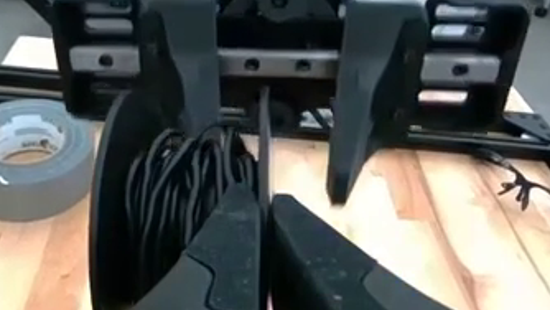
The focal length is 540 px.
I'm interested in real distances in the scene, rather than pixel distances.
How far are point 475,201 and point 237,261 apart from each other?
601mm

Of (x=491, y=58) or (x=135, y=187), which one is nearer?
(x=135, y=187)

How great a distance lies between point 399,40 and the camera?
0.186 m

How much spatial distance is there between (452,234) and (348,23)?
45.1 centimetres

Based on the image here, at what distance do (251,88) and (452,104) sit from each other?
8.0 cm

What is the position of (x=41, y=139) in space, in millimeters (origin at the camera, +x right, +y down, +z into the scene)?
(-249, -16, 545)

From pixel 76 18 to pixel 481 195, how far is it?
1.794ft

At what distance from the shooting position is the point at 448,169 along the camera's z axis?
2.198 ft

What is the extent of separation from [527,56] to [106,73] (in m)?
2.916

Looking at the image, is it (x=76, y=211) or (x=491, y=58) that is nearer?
(x=491, y=58)

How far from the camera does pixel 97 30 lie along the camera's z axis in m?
0.209

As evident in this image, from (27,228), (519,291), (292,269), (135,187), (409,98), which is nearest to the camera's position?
(292,269)

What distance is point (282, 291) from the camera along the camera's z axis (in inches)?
3.49

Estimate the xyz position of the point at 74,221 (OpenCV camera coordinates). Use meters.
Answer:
(-0.193, 0.064, 0.500)

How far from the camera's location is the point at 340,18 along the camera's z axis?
204 mm

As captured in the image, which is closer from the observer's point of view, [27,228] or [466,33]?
[466,33]

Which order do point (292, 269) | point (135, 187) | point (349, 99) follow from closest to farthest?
point (292, 269)
point (135, 187)
point (349, 99)

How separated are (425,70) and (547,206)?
0.506 meters

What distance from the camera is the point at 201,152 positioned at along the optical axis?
12.5cm

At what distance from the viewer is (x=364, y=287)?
70 millimetres

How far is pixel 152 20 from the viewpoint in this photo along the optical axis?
0.612 ft

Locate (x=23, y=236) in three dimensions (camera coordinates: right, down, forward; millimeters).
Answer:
(-233, 76, 474)

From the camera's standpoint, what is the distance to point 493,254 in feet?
1.877
